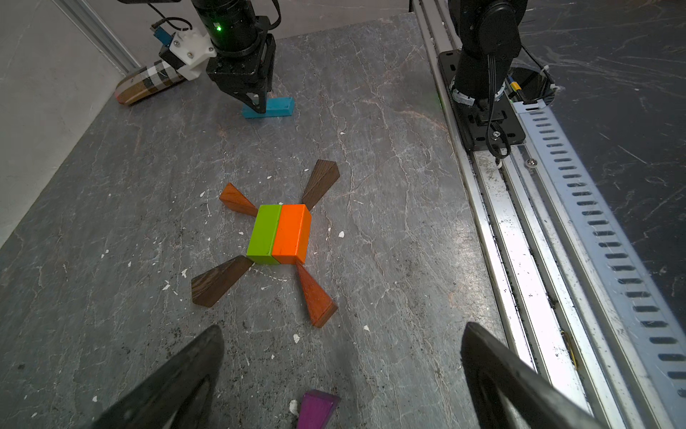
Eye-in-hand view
- TCP to the orange brick at <291, 240> along tool axis: 6.1 inches.
- TCP to the green brick at <261, 246> along tool axis: 6.1 inches.
- the green brick at <261, 246> side relative to gripper (left/right): Left.
- the orange brick at <291, 240> horizontal side vs hand: Left.
